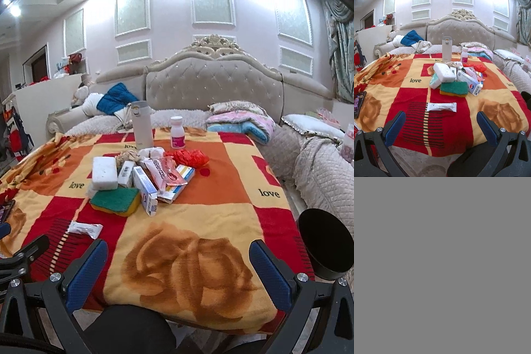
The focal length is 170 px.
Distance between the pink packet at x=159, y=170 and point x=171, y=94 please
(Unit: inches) Best guess: 60.1 in.
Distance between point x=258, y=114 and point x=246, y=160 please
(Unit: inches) Best guess: 33.6 in.
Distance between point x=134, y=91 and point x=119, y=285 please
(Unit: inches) Best guess: 78.2 in.
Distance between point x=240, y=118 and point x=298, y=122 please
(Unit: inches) Best guess: 29.1 in.
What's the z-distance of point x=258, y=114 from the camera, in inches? Its depth is about 43.5 in.
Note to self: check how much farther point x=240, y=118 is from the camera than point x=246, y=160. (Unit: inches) Around 22.1 in, I think.
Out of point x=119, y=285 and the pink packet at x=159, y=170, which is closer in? The closer one is point x=119, y=285.
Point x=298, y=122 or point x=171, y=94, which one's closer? Point x=298, y=122 sits closer.
